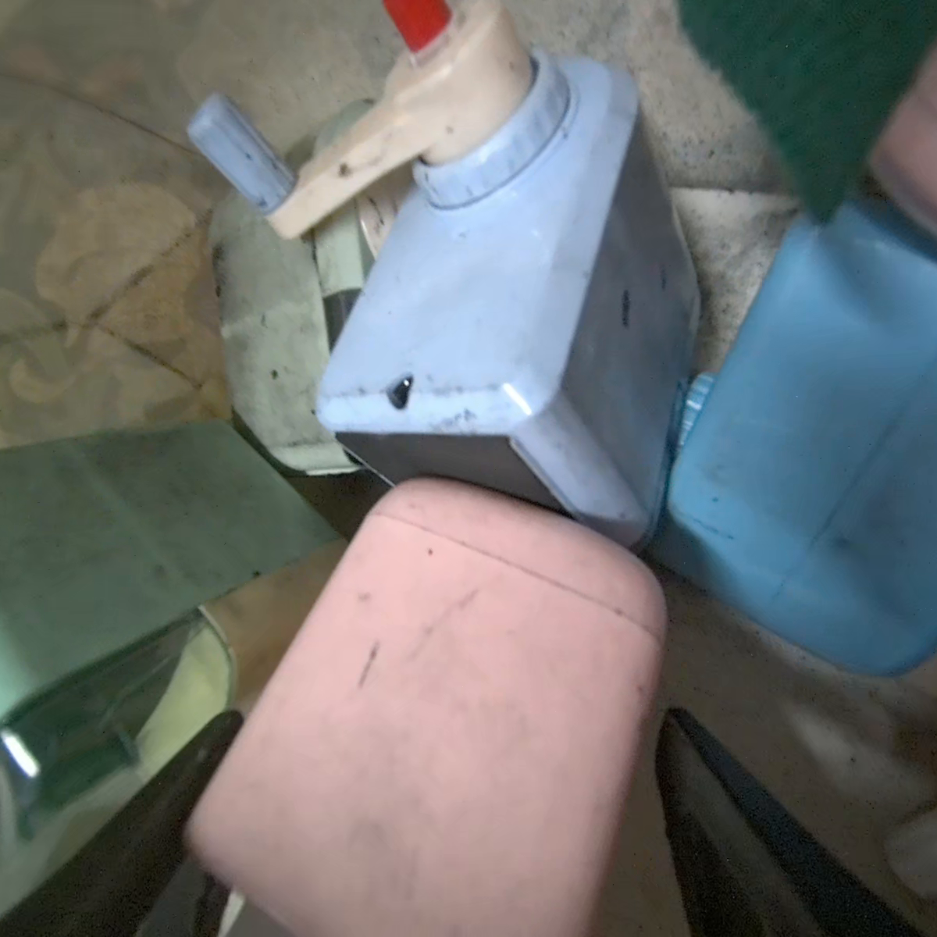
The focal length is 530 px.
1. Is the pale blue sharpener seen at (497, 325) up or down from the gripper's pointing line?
up
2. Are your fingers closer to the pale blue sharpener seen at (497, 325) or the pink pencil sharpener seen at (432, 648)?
pink pencil sharpener
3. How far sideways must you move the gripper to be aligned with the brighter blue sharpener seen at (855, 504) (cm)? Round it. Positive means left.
-7
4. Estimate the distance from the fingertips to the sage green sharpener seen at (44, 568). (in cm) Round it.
8
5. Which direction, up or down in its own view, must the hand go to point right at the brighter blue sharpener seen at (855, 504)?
up
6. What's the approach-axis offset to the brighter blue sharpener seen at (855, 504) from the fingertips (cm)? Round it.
2
